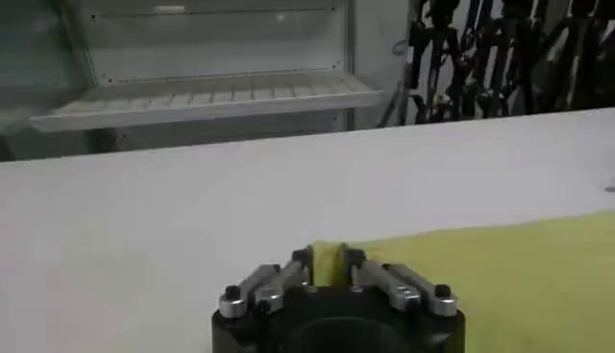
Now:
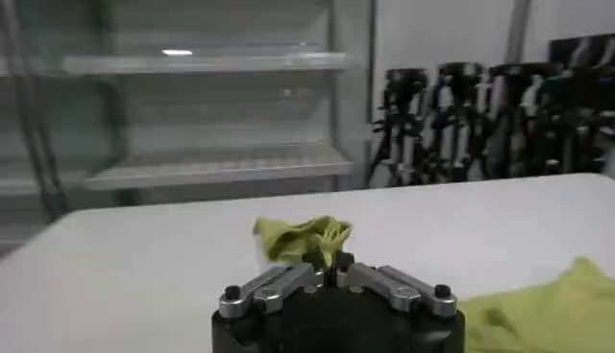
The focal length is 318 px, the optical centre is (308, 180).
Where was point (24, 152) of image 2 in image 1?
out of view
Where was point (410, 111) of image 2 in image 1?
[452, 24]
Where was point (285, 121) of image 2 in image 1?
[289, 40]
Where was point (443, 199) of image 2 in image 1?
[551, 138]
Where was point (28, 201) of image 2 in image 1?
out of view
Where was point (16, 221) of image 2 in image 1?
out of view
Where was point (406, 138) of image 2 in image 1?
[445, 59]
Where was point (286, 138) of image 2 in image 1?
[291, 63]
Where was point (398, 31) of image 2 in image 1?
out of view
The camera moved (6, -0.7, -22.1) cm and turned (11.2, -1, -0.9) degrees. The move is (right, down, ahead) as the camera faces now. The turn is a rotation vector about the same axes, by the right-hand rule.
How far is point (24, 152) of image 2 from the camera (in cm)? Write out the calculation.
Same point in image 1: out of view, so can't triangulate
Depth ~ 129.2 cm
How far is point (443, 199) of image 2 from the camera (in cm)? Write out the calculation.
Same point in image 1: (551, 138)
Lens distortion: small
Corrected for the turn = (551, 138) rotated by (-11.2, 1, 0.9) degrees = (559, 204)
Shift in x = 559 - 443 = 116 px
Pixels from centre = 559 - 308 = 251 px
Depth = (focal length * move right - pixels from centre * move ahead) / shift = (318 * 6 - 251 * (-22.1)) / 116 = (1908 - (-5547.1)) / 116 = 7455.1 / 116 = 64.3 cm
